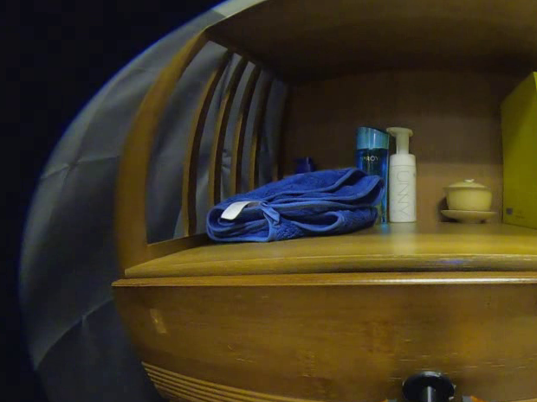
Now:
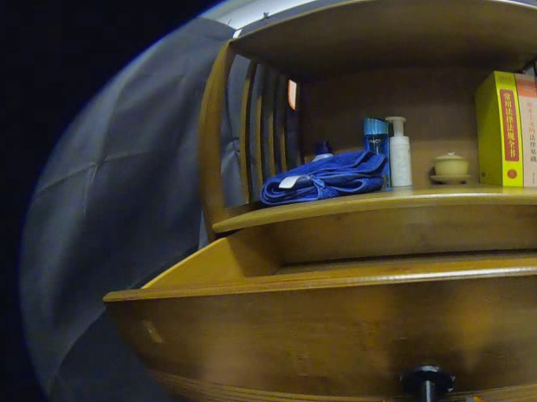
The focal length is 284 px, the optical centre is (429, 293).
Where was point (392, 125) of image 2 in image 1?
[395, 139]
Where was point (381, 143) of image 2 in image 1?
[378, 161]
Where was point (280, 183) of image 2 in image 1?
[223, 211]
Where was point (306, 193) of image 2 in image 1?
[256, 228]
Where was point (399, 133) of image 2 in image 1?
[403, 150]
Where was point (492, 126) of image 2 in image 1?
[528, 146]
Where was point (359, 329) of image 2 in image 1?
moved
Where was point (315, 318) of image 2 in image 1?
moved
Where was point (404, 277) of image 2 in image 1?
moved
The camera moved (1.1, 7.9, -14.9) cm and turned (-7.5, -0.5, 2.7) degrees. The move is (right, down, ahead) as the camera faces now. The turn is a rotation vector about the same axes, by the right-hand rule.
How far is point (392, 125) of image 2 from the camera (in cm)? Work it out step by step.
Same point in image 1: (395, 139)
Lens distortion: too large to triangulate
Depth by eye ≈ 52.6 cm
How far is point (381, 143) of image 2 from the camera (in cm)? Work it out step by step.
Same point in image 1: (378, 161)
Lens distortion: too large to triangulate
Depth by eye ≈ 51.5 cm
